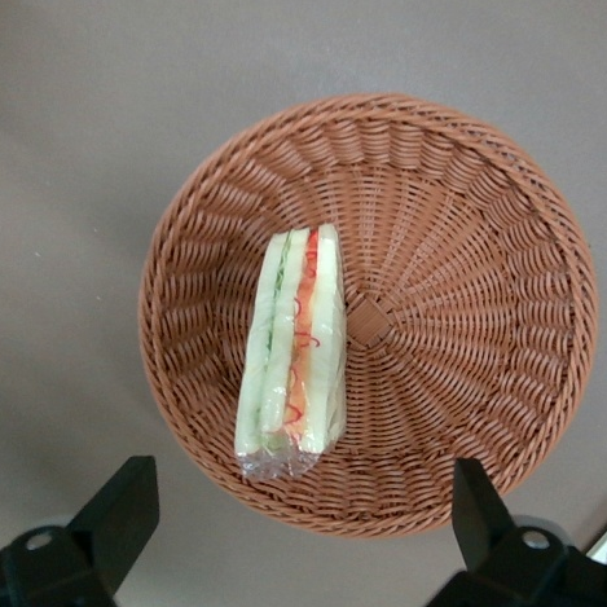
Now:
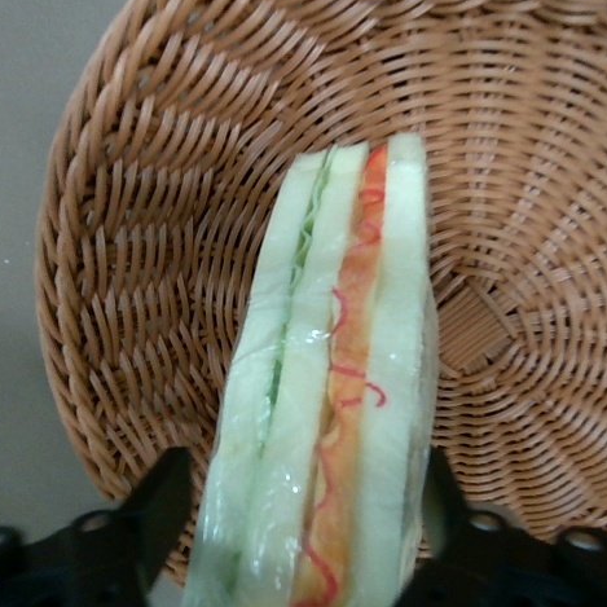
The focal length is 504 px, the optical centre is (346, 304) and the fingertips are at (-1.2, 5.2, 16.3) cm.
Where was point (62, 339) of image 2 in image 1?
[152, 334]
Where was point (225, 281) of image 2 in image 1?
[233, 303]
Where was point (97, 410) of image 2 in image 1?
[168, 374]
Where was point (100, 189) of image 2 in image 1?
[175, 256]
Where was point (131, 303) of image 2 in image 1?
[184, 316]
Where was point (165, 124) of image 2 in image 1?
[207, 222]
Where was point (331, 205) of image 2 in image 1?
[292, 259]
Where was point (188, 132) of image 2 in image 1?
[217, 225]
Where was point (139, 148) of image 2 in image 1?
[194, 234]
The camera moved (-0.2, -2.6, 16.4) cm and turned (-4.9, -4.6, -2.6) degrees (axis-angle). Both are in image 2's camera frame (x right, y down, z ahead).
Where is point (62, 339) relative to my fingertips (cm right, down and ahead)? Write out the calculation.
Match in image 1: (152, 334)
Lens distortion: small
Corrected for the turn = (152, 334) rotated by (4.9, 4.6, 2.6) degrees = (197, 283)
Parallax in x = 197 - 62 = 135 px
Pixels from centre = 197 - 346 = -149 px
Depth = (focal length * move right - pixels from centre * move ahead) / parallax = (504 * (-0.2) - (-149) * 16.4) / 135 = (-100.8 - (-2443.6)) / 135 = 2342.8 / 135 = 17.4 cm
Right of the camera = (x - centre x) * depth / focal length = (62 - 346) * 17.4 / 504 = -9.8 cm
Down from the camera = (y - centre y) * depth / focal length = (339 - 304) * 17.4 / 504 = 1.2 cm
From the fingertips = (right, down, depth) - fingertips = (-9.8, 1.2, 17.4) - (-1.2, 5.2, 16.3) = (-8.6, -4.0, 1.1) cm
Would the fingertips close on that exact spot? no
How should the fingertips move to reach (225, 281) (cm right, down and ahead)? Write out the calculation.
Match in image 1: (233, 303)
Lens distortion: small
Corrected for the turn = (233, 303) rotated by (4.9, 4.6, 2.6) degrees = (276, 256)
Parallax in x = 276 - 225 = 51 px
Pixels from centre = 276 - 346 = -70 px
Depth = (focal length * move right - pixels from centre * move ahead) / parallax = (504 * (-0.2) - (-70) * 16.4) / 51 = (-100.8 - (-1148)) / 51 = 1047.2 / 51 = 20.5 cm
Right of the camera = (x - centre x) * depth / focal length = (225 - 346) * 20.5 / 504 = -4.9 cm
Down from the camera = (y - centre y) * depth / focal length = (281 - 304) * 20.5 / 504 = -0.9 cm
From the fingertips = (right, down, depth) - fingertips = (-4.9, -0.9, 20.5) - (-1.2, 5.2, 16.3) = (-3.7, -6.1, 4.2) cm
Would the fingertips close on that exact spot? no
